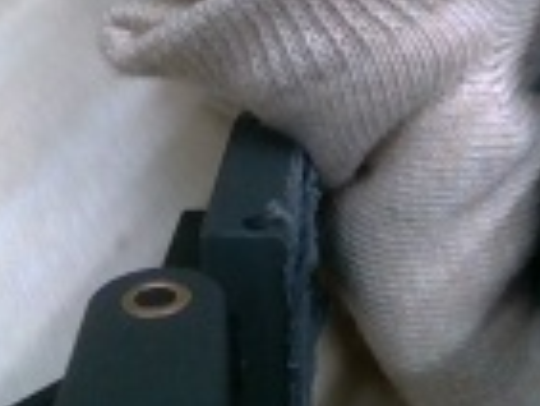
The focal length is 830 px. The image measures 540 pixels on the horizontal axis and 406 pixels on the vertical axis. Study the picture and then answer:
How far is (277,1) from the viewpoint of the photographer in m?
0.068

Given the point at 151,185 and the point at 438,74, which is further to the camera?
the point at 151,185

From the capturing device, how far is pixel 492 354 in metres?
0.080

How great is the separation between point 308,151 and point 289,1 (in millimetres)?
16

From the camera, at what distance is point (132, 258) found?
11.7 centimetres

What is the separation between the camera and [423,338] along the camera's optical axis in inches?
3.11

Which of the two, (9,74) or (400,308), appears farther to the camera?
(9,74)

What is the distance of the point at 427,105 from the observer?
0.072m

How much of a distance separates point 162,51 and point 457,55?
0.026 m

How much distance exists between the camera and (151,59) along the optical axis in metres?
0.077

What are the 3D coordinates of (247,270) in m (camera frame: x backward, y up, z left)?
(-0.064, -0.005, 0.002)

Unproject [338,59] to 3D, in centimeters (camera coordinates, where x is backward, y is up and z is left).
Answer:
(-6.9, 1.2, -0.6)

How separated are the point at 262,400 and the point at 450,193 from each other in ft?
0.078

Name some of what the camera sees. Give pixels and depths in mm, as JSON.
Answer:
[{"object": "rolled beige sock", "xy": [361, 21], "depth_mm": 67}]

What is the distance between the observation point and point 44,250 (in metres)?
0.117

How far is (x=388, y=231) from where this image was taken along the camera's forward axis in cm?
7.6
